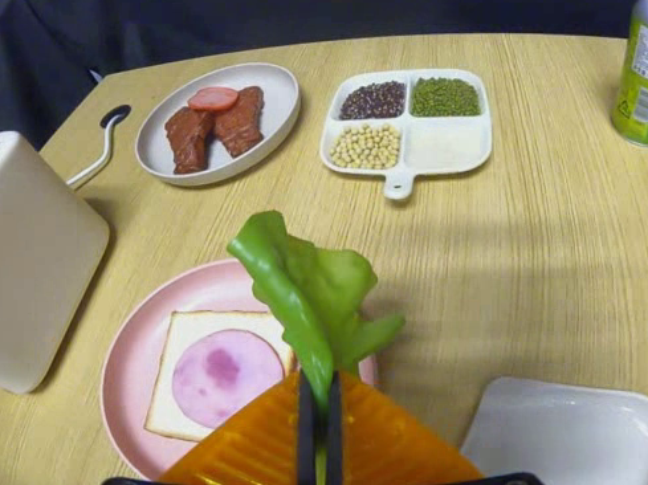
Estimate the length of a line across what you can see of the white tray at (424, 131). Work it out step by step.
Real size ≈ 16.3 cm
Opposite edges: (322, 134), (490, 134)
Size in pixels = 490 - 322 = 168 px
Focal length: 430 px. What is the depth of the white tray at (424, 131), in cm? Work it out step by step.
Distance from the camera = focal length × real size / size in pixels = 430 × 16.3 / 168 = 41.7 cm
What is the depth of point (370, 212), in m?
0.367
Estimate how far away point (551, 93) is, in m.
0.403
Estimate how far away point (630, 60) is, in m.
0.278
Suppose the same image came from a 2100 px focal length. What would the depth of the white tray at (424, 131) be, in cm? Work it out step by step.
Distance from the camera = focal length × real size / size in pixels = 2100 × 16.3 / 168 = 203.8 cm
